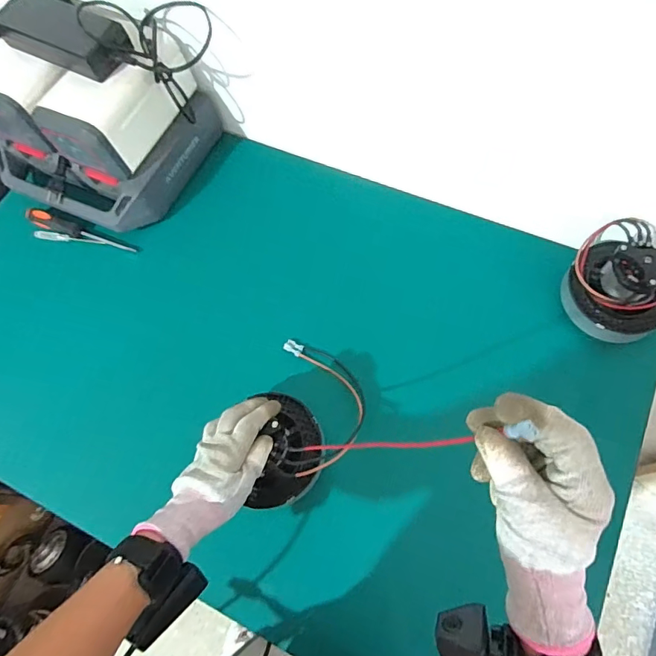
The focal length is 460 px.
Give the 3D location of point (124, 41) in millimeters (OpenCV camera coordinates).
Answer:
(-260, -372, 619)

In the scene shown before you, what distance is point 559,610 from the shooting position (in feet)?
0.813

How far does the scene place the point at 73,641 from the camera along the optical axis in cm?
32.1

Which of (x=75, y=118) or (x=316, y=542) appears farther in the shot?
(x=75, y=118)

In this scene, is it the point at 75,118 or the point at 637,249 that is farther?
the point at 75,118

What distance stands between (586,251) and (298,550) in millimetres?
505

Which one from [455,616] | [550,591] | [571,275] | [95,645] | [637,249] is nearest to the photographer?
[550,591]

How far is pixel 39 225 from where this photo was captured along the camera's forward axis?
0.748m

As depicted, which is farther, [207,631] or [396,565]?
[207,631]

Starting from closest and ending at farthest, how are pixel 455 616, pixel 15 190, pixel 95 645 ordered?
pixel 455 616
pixel 95 645
pixel 15 190

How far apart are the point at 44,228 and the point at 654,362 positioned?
890mm

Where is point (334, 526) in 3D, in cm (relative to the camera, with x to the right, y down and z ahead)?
(1.1, 23.3, 53.6)

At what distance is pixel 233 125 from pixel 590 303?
0.602 meters

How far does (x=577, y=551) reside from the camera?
0.236m

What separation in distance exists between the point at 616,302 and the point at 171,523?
1.761 feet

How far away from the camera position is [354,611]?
507 mm

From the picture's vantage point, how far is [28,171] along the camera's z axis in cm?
77.3

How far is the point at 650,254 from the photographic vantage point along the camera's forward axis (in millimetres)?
488

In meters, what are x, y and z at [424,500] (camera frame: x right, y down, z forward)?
(0.117, 0.203, 0.531)

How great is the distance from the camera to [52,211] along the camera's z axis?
76.0 cm

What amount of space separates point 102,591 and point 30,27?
2.360 ft

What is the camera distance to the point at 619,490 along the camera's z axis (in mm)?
516

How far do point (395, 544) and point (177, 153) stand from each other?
0.617 meters
